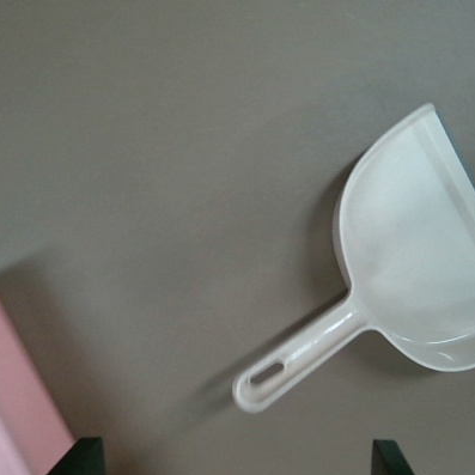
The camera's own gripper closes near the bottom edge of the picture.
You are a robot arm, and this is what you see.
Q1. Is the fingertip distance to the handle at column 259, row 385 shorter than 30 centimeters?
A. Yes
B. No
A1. A.

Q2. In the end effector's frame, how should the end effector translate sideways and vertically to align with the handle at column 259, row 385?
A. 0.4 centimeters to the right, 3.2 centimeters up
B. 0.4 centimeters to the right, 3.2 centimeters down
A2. B.

